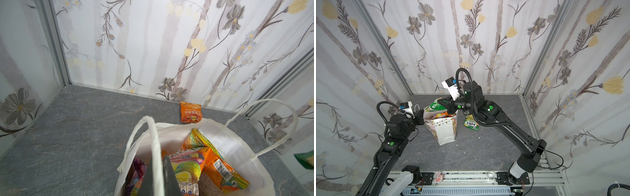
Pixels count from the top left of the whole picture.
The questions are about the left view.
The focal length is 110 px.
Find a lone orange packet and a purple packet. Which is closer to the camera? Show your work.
Lone orange packet: at (191, 112), depth ≈ 59.4 cm
Purple packet: at (137, 169), depth ≈ 23.9 cm
Comparison: 23.9 < 59.4
Closer: purple packet
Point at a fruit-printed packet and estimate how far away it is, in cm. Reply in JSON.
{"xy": [185, 163], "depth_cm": 18.4}
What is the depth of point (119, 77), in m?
0.571
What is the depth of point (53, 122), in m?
0.378
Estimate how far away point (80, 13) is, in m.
0.399
